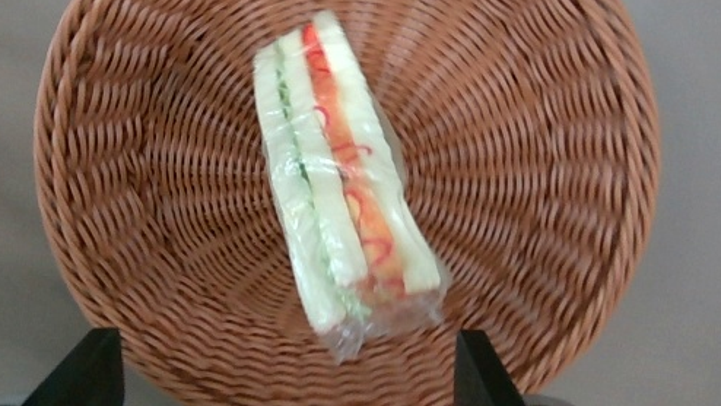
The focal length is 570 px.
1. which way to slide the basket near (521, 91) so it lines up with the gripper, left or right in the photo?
Left.
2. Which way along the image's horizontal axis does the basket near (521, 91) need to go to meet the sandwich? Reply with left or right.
Left.
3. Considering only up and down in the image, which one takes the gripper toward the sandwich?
Up.
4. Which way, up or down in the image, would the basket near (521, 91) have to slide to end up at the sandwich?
Down.
